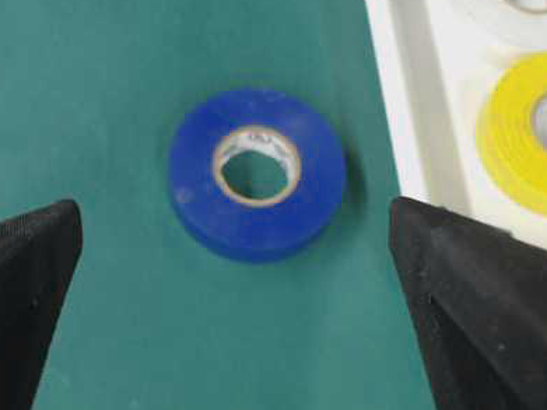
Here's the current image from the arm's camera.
Prompt: What's the distance between the blue tape at (259, 174) and point (245, 354)? Report lengths in mm. Number only.
Response: 79

Prompt: Which is at less depth: point (539, 288) or the blue tape at (259, 174)?
Response: point (539, 288)

Prompt: Distance between point (382, 273) and point (349, 251) please
Report lengths in mm. Number only.
Response: 17

Prompt: Tell me the distance from the viewpoint to point (382, 273). Report lengths in mm. Number only.
Response: 383

Prompt: Say the depth of point (481, 256). Report lengths in mm. Number only.
Response: 118

Prompt: What's the as-the-crow-flies distance from point (104, 91) to point (539, 288)? Report lengths in mm. Number only.
Response: 319

Prompt: Where along the depth axis is point (349, 251), counting from the camera? Report lengths in mm. Number only.
Response: 386

